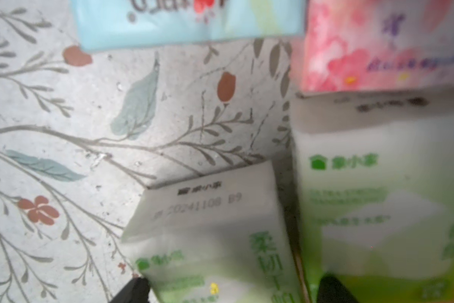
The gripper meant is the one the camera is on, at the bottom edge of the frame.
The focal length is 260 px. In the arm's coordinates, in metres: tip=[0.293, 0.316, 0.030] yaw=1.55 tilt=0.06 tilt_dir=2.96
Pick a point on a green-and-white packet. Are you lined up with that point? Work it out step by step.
Green-and-white packet: at (223, 278)
Going straight down, the gripper lands at: (238, 291)
Offset right in the image ≈ -0.006 m
Offset up in the image ≈ 0.012 m
Image right, in the arm's axes = (cos(yaw), sin(yaw)) = (cos(1.55), sin(1.55)) = (0.021, 1.000)
Image up, in the arm's axes = (-sin(yaw), cos(yaw)) = (-1.000, 0.021)
Move = offset right × image right + offset up × image up = -0.006 × (0.021, 1.000) + 0.012 × (-1.000, 0.021) = (-0.012, -0.006) m
New position = tip + move = (0.293, 0.316) + (-0.012, -0.006) = (0.281, 0.310) m
Length of the move = √((-0.012)² + (-0.006)²) = 0.013 m
Lined up (within 0.02 m)? 0.013 < 0.02, so yes
